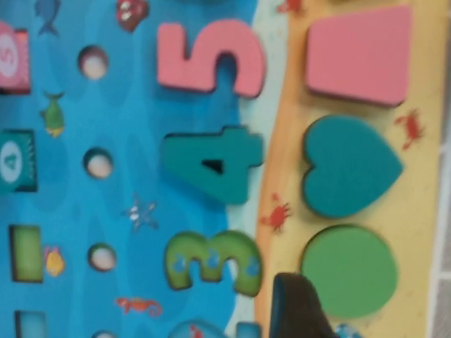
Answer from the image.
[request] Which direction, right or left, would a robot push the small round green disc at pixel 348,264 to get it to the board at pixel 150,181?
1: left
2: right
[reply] 1
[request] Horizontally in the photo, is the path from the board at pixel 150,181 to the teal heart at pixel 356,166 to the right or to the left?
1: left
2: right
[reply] 2
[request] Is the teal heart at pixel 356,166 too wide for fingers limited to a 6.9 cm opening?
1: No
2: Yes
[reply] 1
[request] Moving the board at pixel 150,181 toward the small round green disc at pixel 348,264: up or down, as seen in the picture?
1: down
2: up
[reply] 1
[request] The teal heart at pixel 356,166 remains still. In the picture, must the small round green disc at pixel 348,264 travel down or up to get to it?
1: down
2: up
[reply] 2
